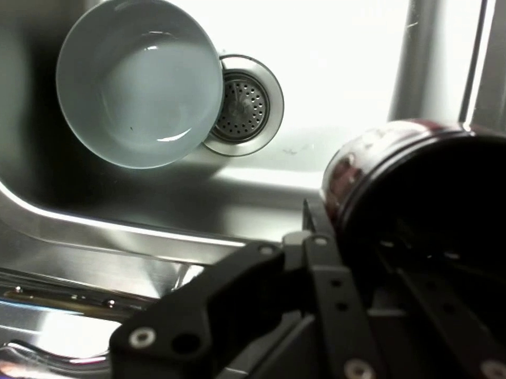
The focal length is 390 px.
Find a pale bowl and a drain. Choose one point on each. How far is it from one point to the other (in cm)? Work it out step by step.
Pale bowl: at (139, 83), depth ≈ 46.5 cm
Drain: at (242, 107), depth ≈ 46.2 cm
Offset across the image ≈ 12.7 cm
Depth offset = 46.5 − 46.2 = 0.3 cm
Total distance = √(offset across the image² + depth offset²) = √(12.7² + 0.3²) = 12.7 cm
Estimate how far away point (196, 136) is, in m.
0.424
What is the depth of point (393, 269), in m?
0.109
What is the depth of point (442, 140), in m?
0.139
